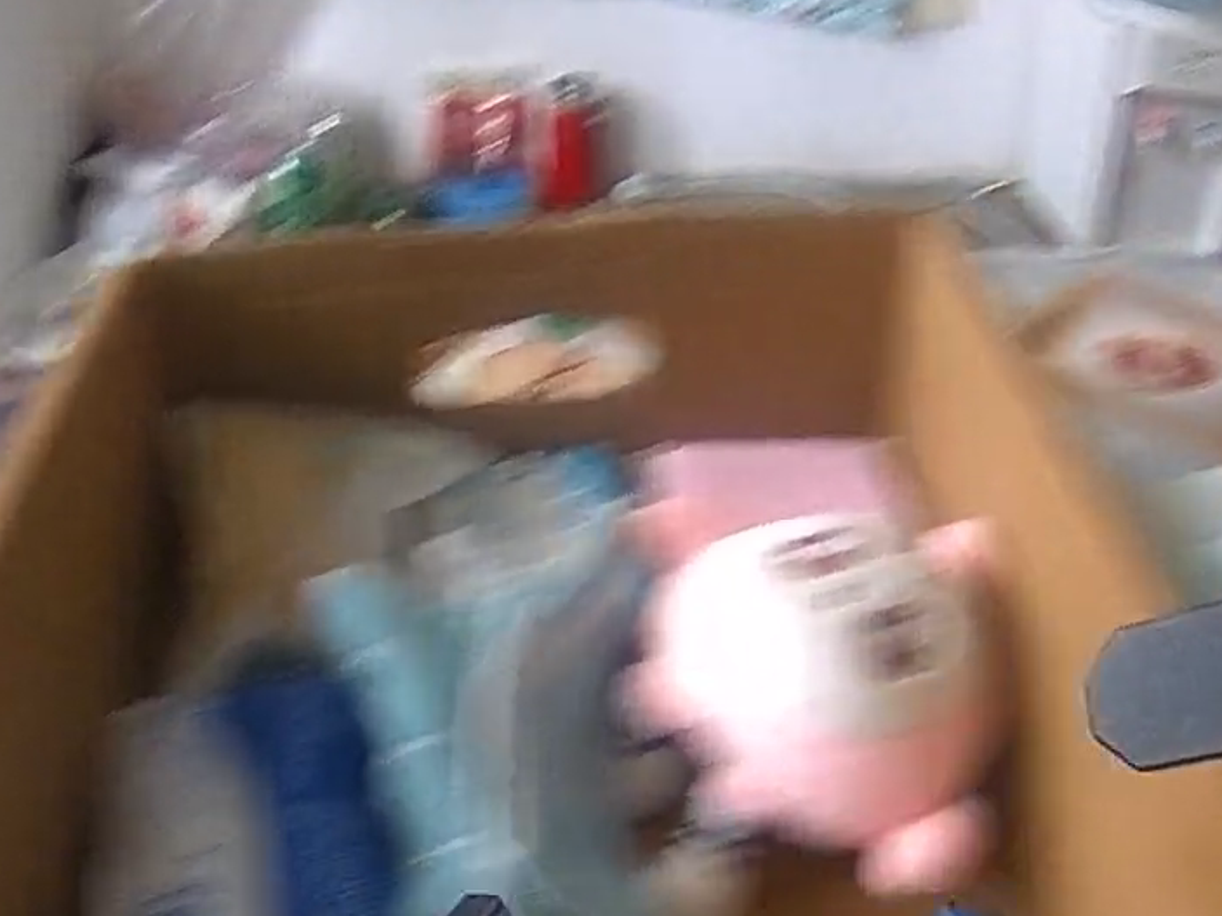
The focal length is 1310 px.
Which half of the picture (left or right) would you mask so that the pink plush toy disappears? right
If the left half of the photo were blacked out, could you still see the pink plush toy? yes
